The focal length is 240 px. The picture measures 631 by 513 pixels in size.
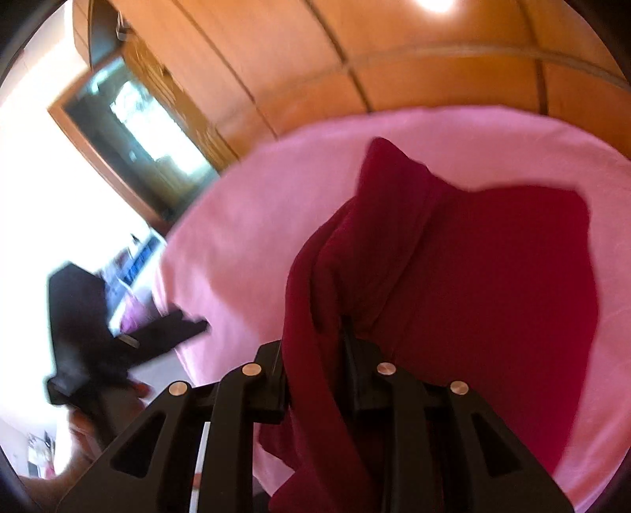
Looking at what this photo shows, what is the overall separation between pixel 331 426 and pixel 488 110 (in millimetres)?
476

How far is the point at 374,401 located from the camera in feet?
0.221

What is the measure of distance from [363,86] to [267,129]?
38.5 centimetres

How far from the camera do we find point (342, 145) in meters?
0.446

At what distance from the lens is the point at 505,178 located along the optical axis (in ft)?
0.701

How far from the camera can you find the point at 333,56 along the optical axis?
359mm

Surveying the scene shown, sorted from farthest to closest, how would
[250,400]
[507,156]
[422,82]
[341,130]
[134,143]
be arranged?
[134,143] > [341,130] > [422,82] > [507,156] > [250,400]

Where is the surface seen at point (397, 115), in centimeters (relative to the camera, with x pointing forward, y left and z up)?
(40.8, -17.5, 30.3)

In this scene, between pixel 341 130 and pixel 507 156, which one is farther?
pixel 341 130

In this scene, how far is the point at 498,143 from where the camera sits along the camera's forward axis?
0.242 metres

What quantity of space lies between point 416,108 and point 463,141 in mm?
153

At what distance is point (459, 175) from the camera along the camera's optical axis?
0.256 metres

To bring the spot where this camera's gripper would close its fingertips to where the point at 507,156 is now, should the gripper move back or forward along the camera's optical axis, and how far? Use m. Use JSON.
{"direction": "forward", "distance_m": 0.096}

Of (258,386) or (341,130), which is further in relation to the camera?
(341,130)

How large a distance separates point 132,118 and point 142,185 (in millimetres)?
963

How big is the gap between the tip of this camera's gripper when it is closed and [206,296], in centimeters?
28.2

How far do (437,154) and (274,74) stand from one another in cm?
45.7

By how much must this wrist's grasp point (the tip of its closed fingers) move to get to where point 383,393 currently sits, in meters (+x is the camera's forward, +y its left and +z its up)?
(-0.059, -0.023, -0.007)

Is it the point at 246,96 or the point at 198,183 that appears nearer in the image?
the point at 246,96

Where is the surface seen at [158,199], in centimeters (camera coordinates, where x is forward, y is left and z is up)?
(278.2, 211.7, 87.3)

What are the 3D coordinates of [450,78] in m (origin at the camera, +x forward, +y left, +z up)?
(0.271, -0.236, 0.314)

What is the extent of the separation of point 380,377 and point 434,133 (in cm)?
40.0

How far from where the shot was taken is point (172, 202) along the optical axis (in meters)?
2.903

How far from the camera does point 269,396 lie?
7.0 centimetres

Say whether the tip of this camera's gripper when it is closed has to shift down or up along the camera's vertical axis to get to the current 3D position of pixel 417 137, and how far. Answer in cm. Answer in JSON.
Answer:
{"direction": "up", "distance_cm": 24.8}

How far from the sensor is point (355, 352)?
3.51 inches

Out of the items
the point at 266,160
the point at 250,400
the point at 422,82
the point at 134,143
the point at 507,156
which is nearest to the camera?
the point at 250,400
